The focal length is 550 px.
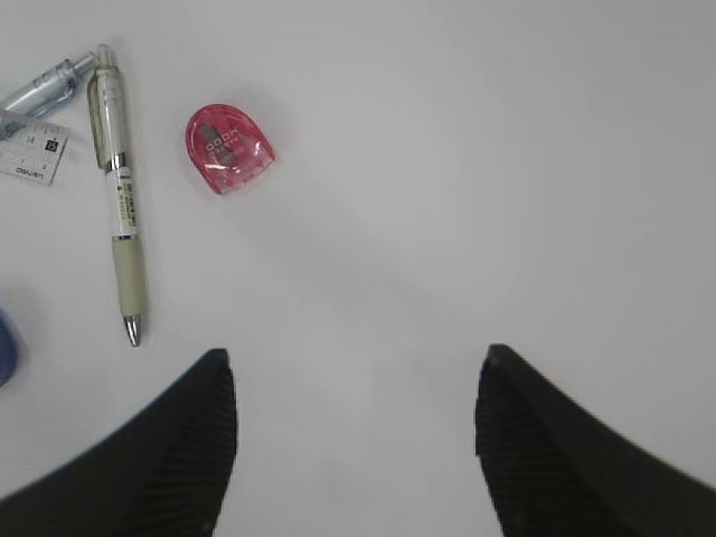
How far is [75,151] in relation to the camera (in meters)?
0.276

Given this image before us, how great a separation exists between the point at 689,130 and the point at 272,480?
312 mm

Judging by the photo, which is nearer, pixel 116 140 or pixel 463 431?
pixel 116 140

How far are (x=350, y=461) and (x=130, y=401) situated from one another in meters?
0.120

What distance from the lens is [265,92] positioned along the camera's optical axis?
0.953 feet

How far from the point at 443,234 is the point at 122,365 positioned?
0.597 feet

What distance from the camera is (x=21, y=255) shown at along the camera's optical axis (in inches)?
10.74

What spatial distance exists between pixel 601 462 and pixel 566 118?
0.275m

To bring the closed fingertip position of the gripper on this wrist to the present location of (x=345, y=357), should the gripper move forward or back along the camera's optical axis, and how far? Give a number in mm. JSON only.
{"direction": "forward", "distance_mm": 177}

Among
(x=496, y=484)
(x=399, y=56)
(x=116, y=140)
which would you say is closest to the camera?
(x=496, y=484)

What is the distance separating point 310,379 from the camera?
29.6 cm

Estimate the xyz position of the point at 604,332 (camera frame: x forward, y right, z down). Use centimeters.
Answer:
(32.2, 14.2, 5.0)

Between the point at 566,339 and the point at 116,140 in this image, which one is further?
the point at 566,339

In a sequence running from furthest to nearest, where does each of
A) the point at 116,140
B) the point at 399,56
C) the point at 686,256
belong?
1. the point at 686,256
2. the point at 399,56
3. the point at 116,140

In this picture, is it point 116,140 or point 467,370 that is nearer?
point 116,140

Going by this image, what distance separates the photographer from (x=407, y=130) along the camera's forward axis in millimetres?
302

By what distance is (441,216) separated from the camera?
306mm

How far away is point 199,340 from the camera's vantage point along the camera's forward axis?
0.941 feet

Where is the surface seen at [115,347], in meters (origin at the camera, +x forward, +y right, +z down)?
(0.280, -0.124, 0.051)

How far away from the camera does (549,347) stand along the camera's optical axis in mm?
317

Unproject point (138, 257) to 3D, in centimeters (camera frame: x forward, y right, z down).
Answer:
(27.6, -11.1, 0.5)

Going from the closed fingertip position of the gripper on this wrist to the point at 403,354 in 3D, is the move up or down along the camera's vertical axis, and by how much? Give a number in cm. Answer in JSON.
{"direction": "down", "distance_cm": 3.4}

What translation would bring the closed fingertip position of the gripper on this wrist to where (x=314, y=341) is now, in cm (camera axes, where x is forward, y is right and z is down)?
(17.5, -2.3, 2.6)

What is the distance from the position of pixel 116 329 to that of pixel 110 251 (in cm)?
4.0

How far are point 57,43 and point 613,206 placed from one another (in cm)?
31.1

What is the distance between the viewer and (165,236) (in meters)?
0.283

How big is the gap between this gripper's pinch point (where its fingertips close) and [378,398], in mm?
190
